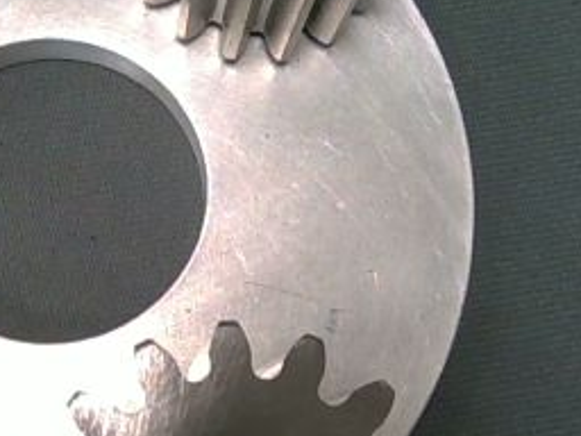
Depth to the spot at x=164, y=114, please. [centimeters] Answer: Relative to the camera, the spot at x=164, y=114 sits at a depth of 15.2cm.
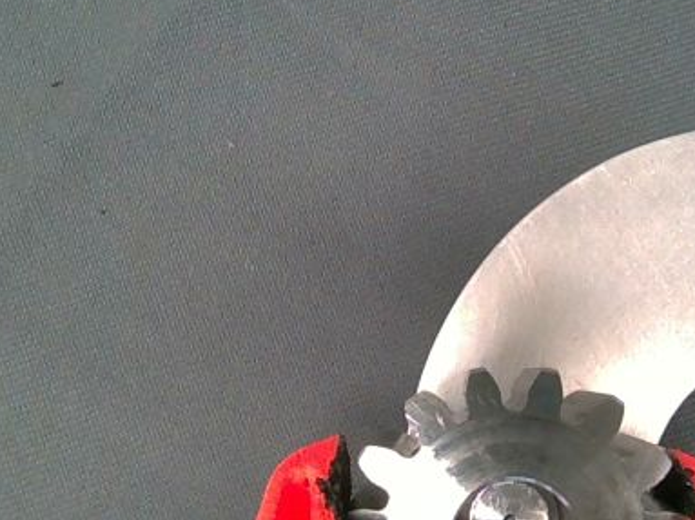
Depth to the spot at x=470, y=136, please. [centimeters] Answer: Relative to the camera, the spot at x=470, y=136 sits at a depth of 13.5cm.
